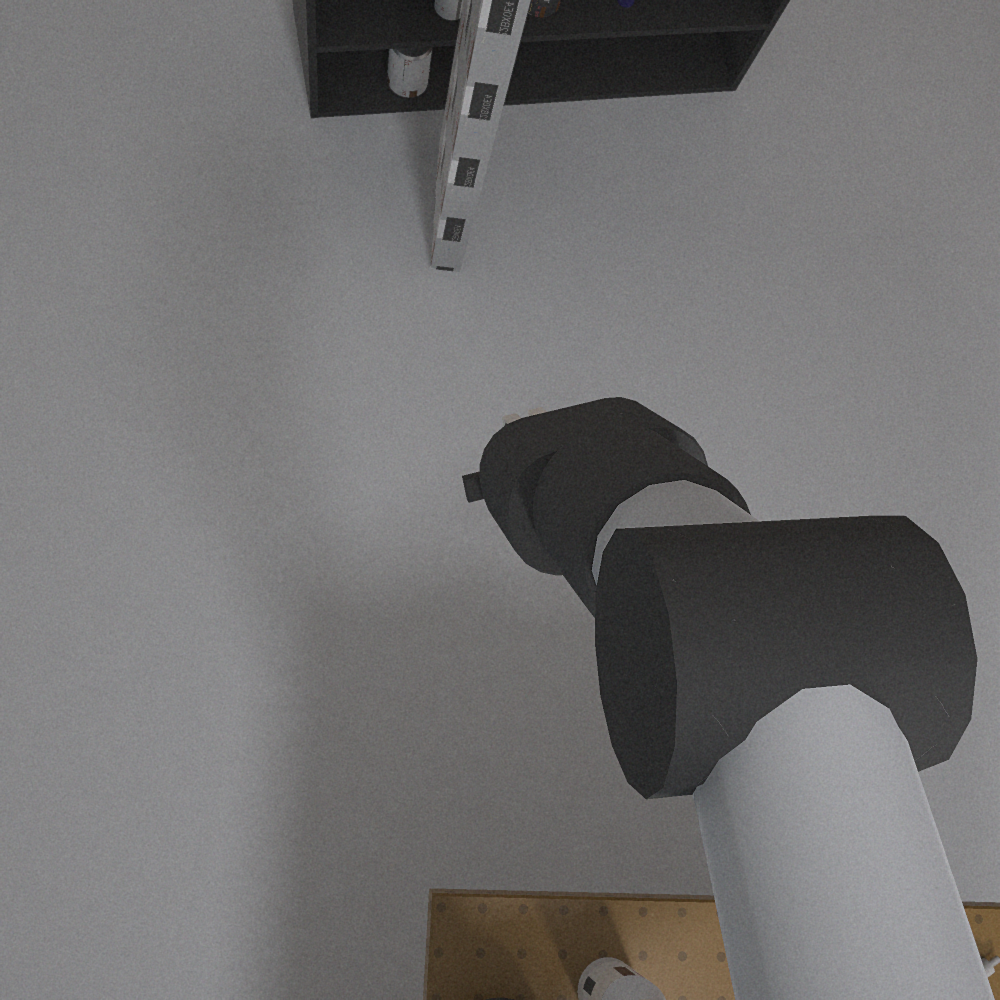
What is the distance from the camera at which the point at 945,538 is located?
1.796 m

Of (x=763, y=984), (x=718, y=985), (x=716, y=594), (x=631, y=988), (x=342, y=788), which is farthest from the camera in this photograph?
(x=342, y=788)

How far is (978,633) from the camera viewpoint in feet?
5.778

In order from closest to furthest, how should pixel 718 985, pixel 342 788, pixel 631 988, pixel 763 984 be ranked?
pixel 763 984 < pixel 631 988 < pixel 718 985 < pixel 342 788

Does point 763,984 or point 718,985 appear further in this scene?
point 718,985

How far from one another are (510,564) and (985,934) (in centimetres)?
96.3

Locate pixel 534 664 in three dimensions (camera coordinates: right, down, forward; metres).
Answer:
(0.056, 0.267, 1.624)

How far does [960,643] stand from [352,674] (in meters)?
1.400

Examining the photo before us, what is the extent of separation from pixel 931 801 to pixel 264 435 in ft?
4.157

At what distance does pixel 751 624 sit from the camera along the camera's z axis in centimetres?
23.2

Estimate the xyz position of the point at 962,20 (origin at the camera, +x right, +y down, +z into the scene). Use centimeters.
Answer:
(96.9, -100.5, 209.5)

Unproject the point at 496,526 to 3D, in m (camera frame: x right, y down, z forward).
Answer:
(-0.006, 0.044, 1.670)

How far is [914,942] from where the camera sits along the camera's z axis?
20.2 cm

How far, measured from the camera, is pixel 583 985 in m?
0.733

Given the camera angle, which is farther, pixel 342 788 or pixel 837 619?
pixel 342 788

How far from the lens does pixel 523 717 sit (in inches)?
63.00

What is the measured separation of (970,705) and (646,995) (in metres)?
0.510

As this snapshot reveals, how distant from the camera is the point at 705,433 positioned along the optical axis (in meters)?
1.772

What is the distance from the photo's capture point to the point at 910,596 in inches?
9.44

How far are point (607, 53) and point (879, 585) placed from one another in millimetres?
1895

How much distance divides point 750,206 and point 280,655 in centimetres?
119.5

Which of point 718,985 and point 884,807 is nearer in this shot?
point 884,807

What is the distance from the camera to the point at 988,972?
78.4 cm
